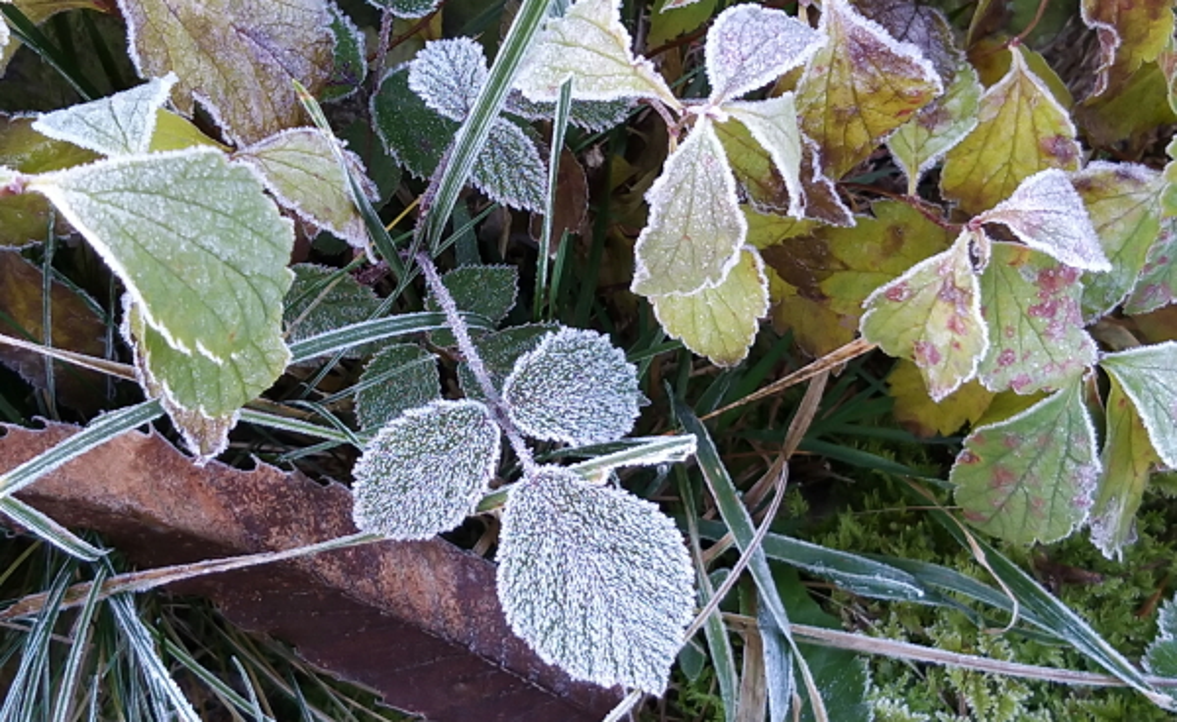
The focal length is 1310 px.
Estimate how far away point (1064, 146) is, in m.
0.338
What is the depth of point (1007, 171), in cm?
34.5
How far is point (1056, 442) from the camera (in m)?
0.367
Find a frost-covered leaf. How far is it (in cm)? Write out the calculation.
Location: (187, 246)
Edge pixels: (85, 165), (285, 348)
Span in the image = sqrt((285 - 85)^2 + (348 - 165)^2) = 271 px
Real span ≈ 5.2 cm
Distance from the camera = focal length * real span / span in the image = 1310 * 5.2 / 271 = 25.1 cm
